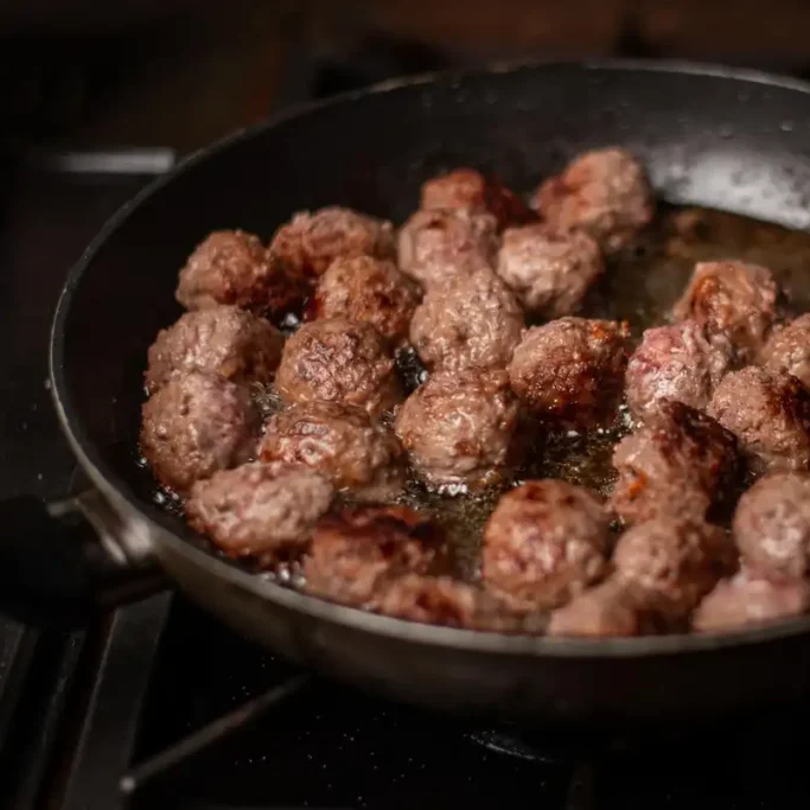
**Question:** How long would the round meatball seen at <260, 509> be if I held it up to a ruler, in centimeters?
**Answer:** 4.0

**Question:** The round meatball seen at <260, 509> or the pan rim, farther from camera?
**Answer:** round meatball

